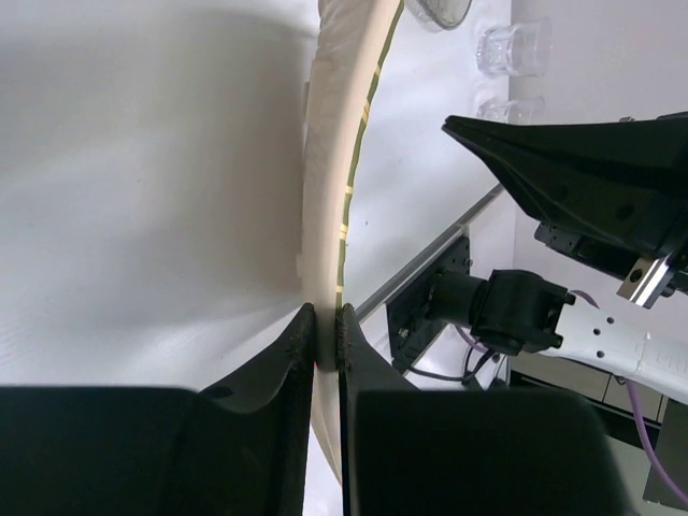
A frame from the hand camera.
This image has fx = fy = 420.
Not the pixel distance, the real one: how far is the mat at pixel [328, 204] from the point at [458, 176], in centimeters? Roughly 45.0 cm
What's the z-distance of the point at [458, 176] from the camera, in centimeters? Roughly 53.8 cm
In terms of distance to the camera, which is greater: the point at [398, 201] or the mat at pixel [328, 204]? The point at [398, 201]
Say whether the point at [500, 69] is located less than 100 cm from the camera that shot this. Yes
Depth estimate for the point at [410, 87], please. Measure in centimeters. Roughly 41.1 cm
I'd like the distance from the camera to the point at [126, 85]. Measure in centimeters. Roughly 21.2 cm
